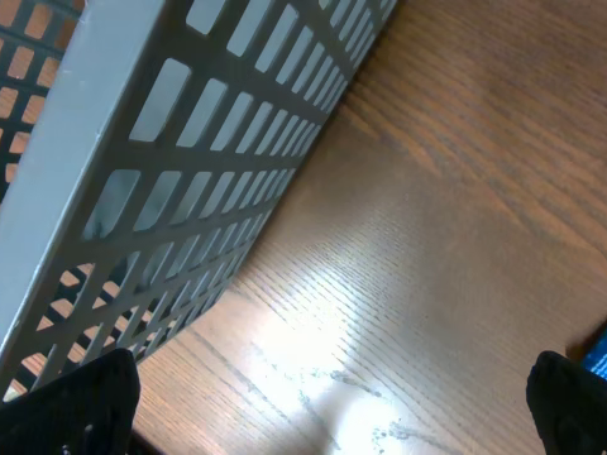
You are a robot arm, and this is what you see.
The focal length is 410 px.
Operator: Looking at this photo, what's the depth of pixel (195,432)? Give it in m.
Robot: 0.415 m
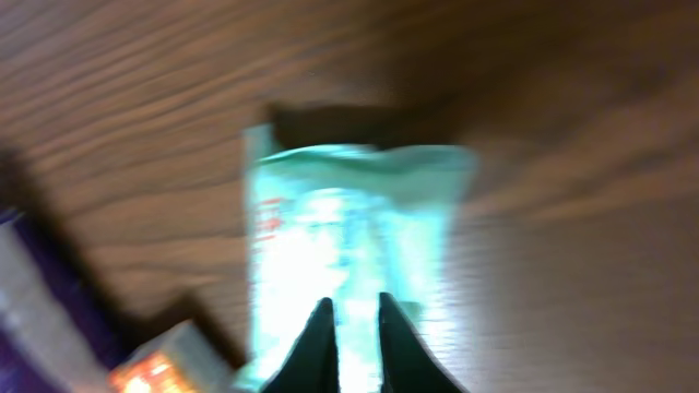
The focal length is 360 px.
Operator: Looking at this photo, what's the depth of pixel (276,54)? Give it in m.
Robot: 0.133 m
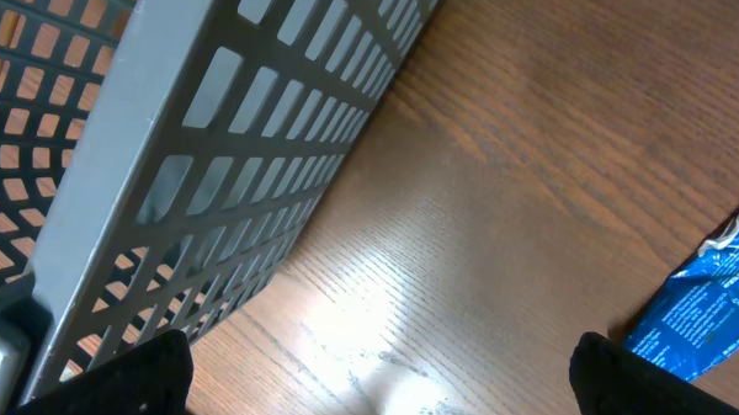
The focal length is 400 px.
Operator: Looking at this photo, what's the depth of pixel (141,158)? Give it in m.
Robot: 0.099 m
